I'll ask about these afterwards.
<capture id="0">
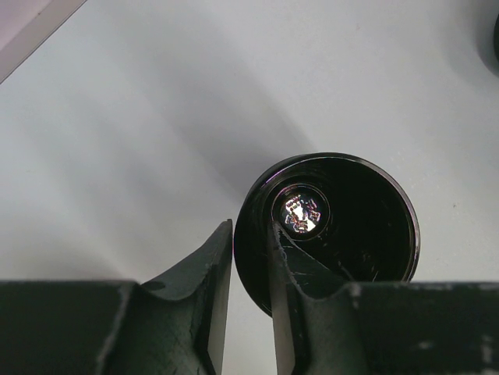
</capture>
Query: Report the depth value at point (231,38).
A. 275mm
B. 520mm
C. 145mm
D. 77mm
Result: A. 275mm
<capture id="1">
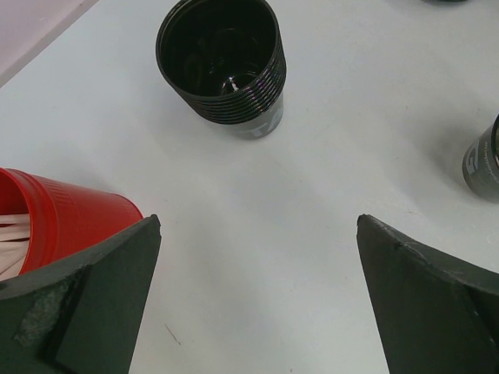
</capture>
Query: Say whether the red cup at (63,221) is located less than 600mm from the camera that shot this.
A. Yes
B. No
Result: A. Yes
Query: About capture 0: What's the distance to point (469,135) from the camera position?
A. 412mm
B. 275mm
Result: B. 275mm
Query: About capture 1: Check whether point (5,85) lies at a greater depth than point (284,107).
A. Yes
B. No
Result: A. Yes
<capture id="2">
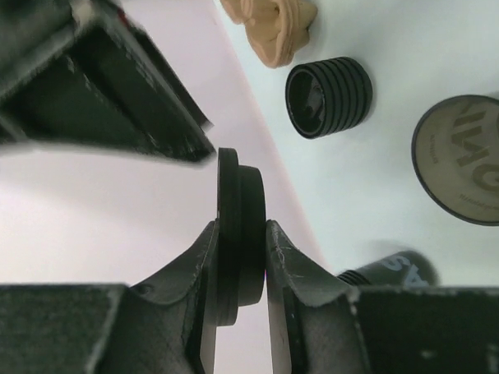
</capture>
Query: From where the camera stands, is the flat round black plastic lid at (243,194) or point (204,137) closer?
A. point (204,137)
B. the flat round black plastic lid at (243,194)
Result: B. the flat round black plastic lid at (243,194)
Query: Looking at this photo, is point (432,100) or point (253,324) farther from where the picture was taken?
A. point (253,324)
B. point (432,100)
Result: A. point (253,324)
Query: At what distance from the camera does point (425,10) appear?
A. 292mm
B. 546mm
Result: A. 292mm
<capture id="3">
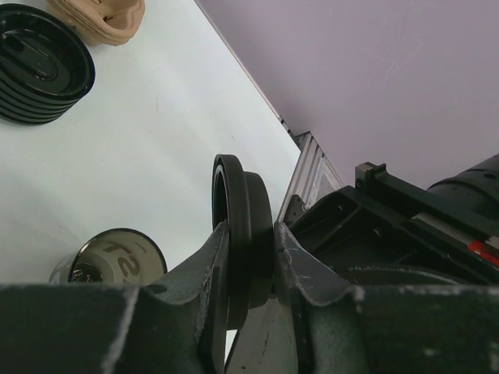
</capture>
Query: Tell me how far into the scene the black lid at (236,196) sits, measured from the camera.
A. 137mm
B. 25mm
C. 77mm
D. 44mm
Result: A. 137mm
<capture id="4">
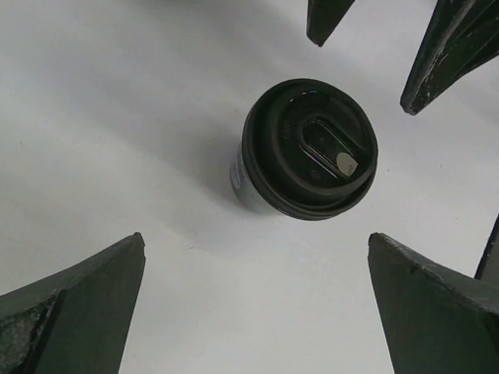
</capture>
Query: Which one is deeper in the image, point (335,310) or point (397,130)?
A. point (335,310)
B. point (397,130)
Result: B. point (397,130)
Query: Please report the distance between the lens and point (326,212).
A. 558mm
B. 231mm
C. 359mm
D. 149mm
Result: B. 231mm
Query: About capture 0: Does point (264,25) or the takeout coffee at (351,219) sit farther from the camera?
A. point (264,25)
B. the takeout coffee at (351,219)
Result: A. point (264,25)
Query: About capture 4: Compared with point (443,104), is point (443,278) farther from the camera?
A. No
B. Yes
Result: A. No
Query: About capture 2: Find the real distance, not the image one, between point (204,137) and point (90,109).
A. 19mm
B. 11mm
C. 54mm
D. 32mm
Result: C. 54mm
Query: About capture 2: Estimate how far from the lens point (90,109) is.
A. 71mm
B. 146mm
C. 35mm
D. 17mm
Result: B. 146mm
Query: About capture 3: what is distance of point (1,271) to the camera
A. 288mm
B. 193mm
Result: A. 288mm
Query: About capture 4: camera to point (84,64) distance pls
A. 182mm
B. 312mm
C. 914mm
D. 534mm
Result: B. 312mm
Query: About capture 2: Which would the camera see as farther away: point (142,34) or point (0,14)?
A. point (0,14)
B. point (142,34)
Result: B. point (142,34)
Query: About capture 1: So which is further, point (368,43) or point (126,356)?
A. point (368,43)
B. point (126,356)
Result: A. point (368,43)
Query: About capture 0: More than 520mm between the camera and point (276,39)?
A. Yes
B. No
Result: B. No
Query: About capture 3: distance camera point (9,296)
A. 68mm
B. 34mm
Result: B. 34mm
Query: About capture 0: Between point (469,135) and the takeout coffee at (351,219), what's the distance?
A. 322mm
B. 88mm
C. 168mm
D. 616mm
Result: C. 168mm
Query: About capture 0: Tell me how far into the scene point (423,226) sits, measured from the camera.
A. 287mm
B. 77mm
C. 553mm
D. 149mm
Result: A. 287mm
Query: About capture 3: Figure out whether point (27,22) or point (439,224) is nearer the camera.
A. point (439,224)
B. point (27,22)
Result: A. point (439,224)
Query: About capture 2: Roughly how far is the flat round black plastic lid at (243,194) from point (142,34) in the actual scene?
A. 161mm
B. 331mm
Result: A. 161mm
